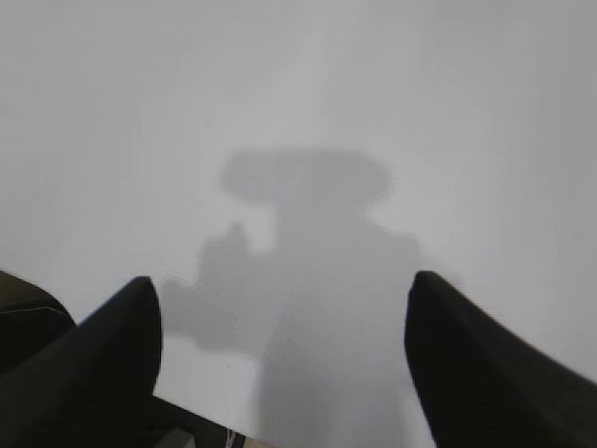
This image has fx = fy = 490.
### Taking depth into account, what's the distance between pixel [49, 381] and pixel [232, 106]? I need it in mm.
260 mm

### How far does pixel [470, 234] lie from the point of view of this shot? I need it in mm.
282 mm

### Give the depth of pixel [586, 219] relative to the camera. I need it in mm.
280 mm

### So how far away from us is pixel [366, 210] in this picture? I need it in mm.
291 mm

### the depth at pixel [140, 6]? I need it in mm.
339 mm

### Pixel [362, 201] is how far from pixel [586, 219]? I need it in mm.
124 mm

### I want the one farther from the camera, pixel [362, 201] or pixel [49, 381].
pixel [362, 201]

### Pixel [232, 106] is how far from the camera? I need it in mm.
316 mm

